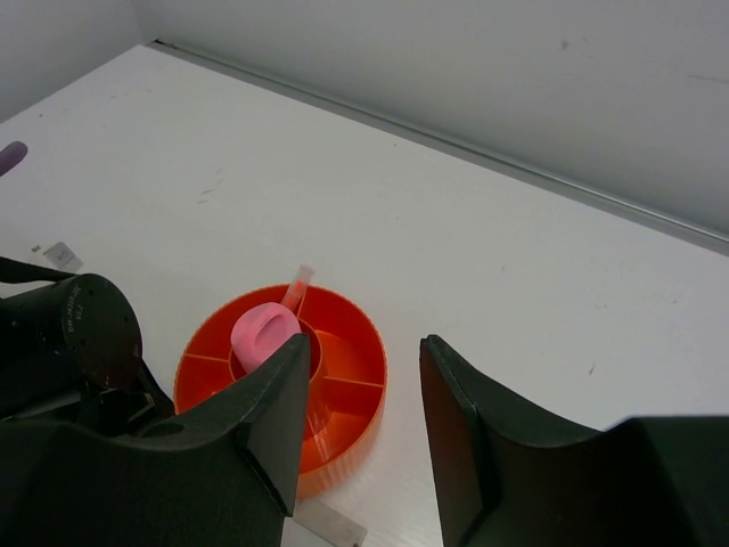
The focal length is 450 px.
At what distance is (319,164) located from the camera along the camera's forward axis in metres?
0.582

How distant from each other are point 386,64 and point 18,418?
1.974 ft

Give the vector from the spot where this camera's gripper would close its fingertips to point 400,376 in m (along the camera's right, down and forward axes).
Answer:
(0.028, 0.068, 0.262)

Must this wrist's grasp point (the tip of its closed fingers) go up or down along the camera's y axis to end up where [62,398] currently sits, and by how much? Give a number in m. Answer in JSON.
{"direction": "down", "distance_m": 0.031}

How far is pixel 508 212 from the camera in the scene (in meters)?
0.535

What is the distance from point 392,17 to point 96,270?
47.9cm

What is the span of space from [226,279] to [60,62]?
0.593 metres

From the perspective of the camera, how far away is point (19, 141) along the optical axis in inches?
23.91

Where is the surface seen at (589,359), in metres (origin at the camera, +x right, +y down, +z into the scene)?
(0.205, 0.076, 0.422)

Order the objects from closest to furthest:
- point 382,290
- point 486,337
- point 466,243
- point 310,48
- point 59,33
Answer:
point 486,337 → point 382,290 → point 466,243 → point 310,48 → point 59,33

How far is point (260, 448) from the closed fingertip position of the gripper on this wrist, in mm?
73

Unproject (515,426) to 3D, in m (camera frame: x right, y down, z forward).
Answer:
(0.023, 0.024, 0.072)

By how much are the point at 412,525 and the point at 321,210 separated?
345 millimetres

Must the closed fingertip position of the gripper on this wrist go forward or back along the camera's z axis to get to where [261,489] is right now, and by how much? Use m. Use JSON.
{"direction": "back", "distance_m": 0.069}

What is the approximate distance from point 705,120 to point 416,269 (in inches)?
14.33

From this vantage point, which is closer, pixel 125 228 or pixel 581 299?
pixel 581 299

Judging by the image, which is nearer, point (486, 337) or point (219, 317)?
point (219, 317)

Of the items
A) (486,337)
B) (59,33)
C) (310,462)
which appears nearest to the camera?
(310,462)

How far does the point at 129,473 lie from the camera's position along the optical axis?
0.140ft

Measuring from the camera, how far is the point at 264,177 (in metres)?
0.568

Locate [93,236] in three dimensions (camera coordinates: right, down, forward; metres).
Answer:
(-0.318, -0.048, 0.506)

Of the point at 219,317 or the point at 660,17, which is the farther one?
the point at 660,17

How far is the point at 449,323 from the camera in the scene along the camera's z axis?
0.445 metres

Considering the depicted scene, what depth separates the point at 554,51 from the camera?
52.0cm

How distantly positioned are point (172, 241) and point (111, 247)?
0.067m

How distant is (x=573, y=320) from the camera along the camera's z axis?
44.7cm

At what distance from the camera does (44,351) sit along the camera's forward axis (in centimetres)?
18.0
